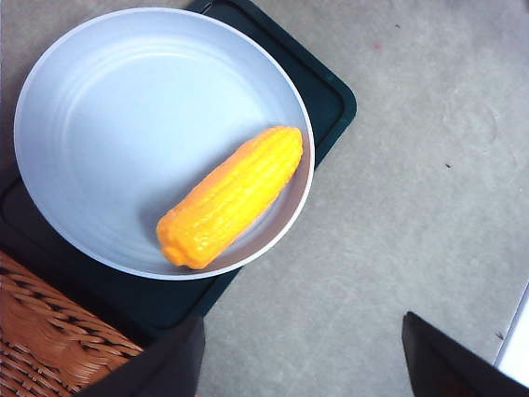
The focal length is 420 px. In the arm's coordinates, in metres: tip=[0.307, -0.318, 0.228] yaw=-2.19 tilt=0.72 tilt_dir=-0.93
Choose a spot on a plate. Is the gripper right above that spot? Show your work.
Plate: pixel (145, 95)
Where the gripper would land: (235, 348)
Gap right in the picture ~ -0.079 m
Gap up in the picture ~ 0.185 m
Picture right, in the arm's axes = (cos(yaw), sin(yaw)) = (cos(-2.19), sin(-2.19)) = (-0.580, -0.814)
Picture up, in the arm's axes = (-sin(yaw), cos(yaw)) = (0.814, -0.580)
Move = gap right * picture right + gap up * picture up = -0.079 * (-0.580, -0.814) + 0.185 * (0.814, -0.580) = (0.196, -0.043) m
New position = tip + move = (0.307, -0.318) + (0.196, -0.043) = (0.503, -0.361) m
Distance to move = sqrt(0.196**2 + (-0.043)**2) = 0.201 m
Lined up (within 0.02 m)? 0.201 >= 0.02, so no
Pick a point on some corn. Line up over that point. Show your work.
Corn: pixel (238, 190)
Where the gripper would land: (235, 348)
Gap right in the picture ~ -0.009 m
Gap up in the picture ~ 0.099 m
Picture right, in the arm's axes = (cos(yaw), sin(yaw)) = (cos(-2.19), sin(-2.19)) = (-0.580, -0.814)
Picture up, in the arm's axes = (-sin(yaw), cos(yaw)) = (0.814, -0.580)
Move = gap right * picture right + gap up * picture up = -0.009 * (-0.580, -0.814) + 0.099 * (0.814, -0.580) = (0.086, -0.050) m
New position = tip + move = (0.307, -0.318) + (0.086, -0.050) = (0.393, -0.368) m
Distance to move = sqrt(0.086**2 + (-0.050)**2) = 0.099 m
Lined up before the move (within 0.02 m)? 0.099 >= 0.02, so no
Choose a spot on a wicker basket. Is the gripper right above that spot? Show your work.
Wicker basket: pixel (59, 349)
Where the gripper would land: (235, 348)
Gap right in the picture ~ -0.103 m
Gap up in the picture ~ -0.002 m
Picture right, in the arm's axes = (cos(yaw), sin(yaw)) = (cos(-2.19), sin(-2.19)) = (-0.580, -0.814)
Picture up, in the arm's axes = (-sin(yaw), cos(yaw)) = (0.814, -0.580)
Move = gap right * picture right + gap up * picture up = -0.103 * (-0.580, -0.814) + (-0.002) * (0.814, -0.580) = (0.058, 0.085) m
New position = tip + move = (0.307, -0.318) + (0.058, 0.085) = (0.365, -0.233) m
Distance to move = sqrt(0.058**2 + 0.085**2) = 0.103 m
Lined up (within 0.02 m)? 0.103 >= 0.02, so no
